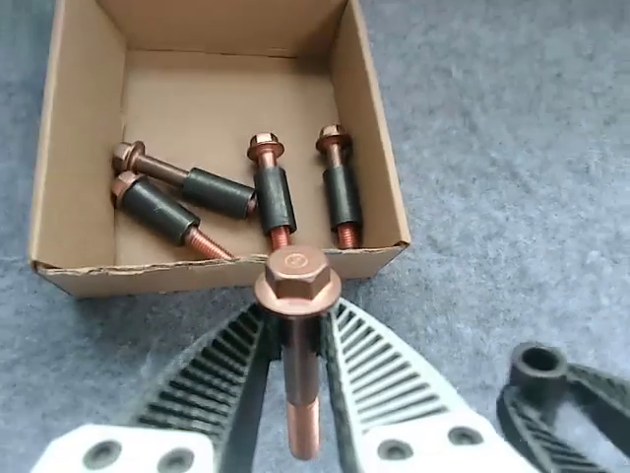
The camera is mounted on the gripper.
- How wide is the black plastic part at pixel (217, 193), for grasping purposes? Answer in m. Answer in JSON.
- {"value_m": 0.018}
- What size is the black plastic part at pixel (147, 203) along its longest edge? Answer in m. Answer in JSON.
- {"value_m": 0.035}
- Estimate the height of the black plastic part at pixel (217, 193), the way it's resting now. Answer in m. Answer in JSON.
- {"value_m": 0.019}
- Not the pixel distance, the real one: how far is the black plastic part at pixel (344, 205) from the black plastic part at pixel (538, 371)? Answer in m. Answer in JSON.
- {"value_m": 0.123}
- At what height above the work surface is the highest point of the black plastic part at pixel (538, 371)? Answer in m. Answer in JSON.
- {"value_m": 0.087}
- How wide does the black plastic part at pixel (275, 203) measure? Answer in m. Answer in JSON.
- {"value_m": 0.017}
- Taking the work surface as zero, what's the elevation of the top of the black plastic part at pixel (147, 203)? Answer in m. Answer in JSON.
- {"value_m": 0.019}
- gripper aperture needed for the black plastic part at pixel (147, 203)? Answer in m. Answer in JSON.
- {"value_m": 0.018}
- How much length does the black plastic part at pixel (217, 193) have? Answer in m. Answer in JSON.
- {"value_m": 0.034}
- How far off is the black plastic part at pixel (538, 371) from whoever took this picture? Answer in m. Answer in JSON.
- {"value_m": 0.148}
